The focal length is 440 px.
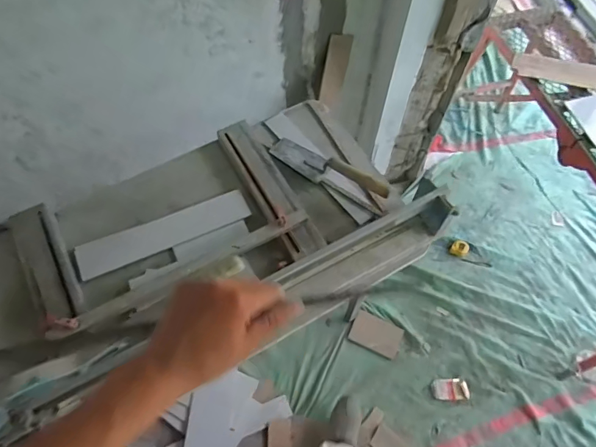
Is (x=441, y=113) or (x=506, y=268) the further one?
(x=506, y=268)

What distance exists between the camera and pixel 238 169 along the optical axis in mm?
1095

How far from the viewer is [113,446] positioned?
37.0cm

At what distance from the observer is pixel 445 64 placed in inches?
54.39

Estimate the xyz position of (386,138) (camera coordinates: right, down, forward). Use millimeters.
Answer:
(331, -316, 1630)

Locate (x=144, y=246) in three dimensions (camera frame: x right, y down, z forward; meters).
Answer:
(-0.358, 0.055, 1.036)

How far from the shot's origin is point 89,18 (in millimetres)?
1127

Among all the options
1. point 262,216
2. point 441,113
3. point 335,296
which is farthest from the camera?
point 441,113

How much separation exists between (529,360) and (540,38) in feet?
3.88

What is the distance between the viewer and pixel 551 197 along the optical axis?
1.92 meters

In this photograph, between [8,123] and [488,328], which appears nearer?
[8,123]

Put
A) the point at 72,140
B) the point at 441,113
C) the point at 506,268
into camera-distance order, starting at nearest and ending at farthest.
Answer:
the point at 72,140, the point at 441,113, the point at 506,268

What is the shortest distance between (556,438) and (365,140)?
1.25 m

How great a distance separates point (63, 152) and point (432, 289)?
1403 millimetres

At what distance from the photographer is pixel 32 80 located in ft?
3.98

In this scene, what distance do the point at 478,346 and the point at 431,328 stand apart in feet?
0.57

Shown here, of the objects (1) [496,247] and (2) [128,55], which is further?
(1) [496,247]

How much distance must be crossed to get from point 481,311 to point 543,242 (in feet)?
1.47

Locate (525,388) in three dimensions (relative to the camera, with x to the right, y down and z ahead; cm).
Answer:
(81.0, 58.8, 151.4)

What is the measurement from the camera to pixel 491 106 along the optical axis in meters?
2.18

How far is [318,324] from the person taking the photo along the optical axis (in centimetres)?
161.2

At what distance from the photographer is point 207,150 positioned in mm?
1142

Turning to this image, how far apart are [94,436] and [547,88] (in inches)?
63.12
